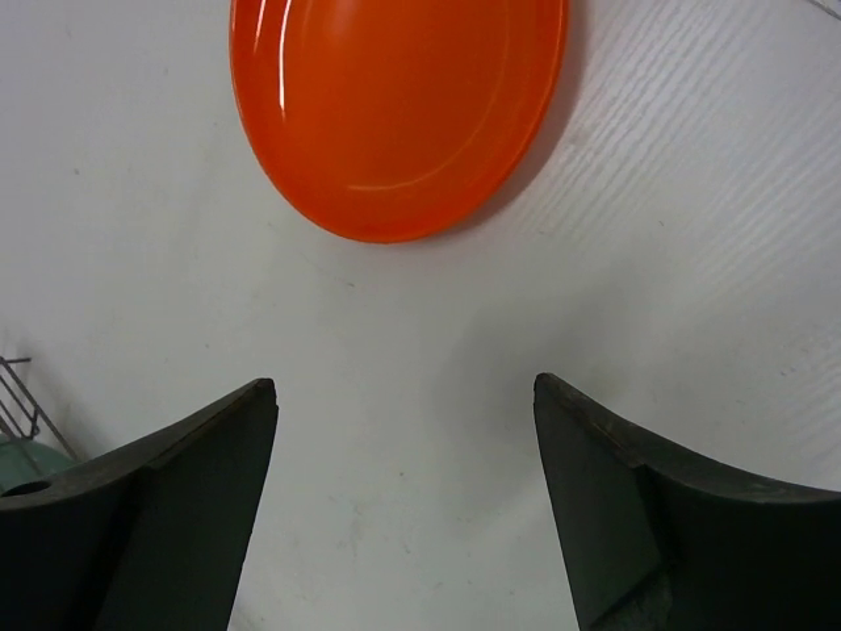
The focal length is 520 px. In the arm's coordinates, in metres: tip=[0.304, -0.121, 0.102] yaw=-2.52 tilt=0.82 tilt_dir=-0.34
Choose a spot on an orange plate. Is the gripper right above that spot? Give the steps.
Orange plate: at (389, 112)
Spot straight below the gripper: (509, 328)
Error right in the image: about -0.049 m
Error up in the image: about 0.087 m
Image right, in the arm's axes = (cos(yaw), sin(yaw)) = (cos(-2.52), sin(-2.52)) = (-0.813, -0.582)
Image up, in the arm's axes = (-sin(yaw), cos(yaw)) = (0.582, -0.813)
Move = error right * image right + error up * image up = -0.049 * (-0.813, -0.582) + 0.087 * (0.582, -0.813) = (0.090, -0.042) m
New position = tip + move = (0.304, -0.121) + (0.090, -0.042) = (0.394, -0.163) m
Length of the move = sqrt(0.090^2 + (-0.042)^2) = 0.099 m
Lined up (within 0.02 m)? 0.099 >= 0.02, so no
